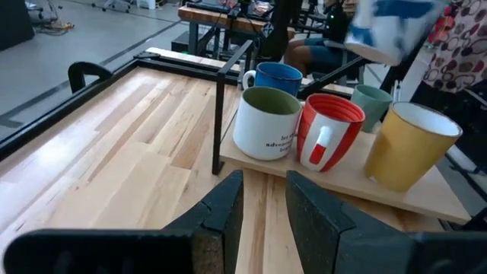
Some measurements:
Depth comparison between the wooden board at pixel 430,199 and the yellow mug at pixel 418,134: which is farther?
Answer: wooden board
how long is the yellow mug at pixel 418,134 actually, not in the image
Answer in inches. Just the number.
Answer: 5.3
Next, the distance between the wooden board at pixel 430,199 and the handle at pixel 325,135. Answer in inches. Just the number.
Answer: 8.9
